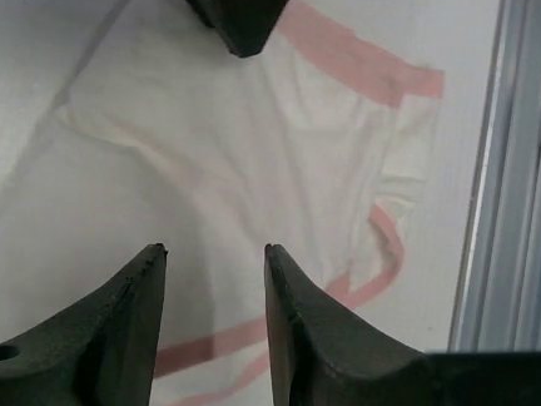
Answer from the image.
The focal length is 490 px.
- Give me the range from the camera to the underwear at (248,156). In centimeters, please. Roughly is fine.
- 22 centimeters
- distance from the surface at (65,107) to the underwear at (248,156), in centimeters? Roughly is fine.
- 8 centimeters
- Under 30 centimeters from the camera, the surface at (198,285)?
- yes
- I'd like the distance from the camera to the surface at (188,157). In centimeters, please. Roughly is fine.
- 21 centimeters
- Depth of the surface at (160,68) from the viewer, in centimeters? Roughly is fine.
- 20 centimeters
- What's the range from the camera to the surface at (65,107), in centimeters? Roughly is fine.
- 19 centimeters
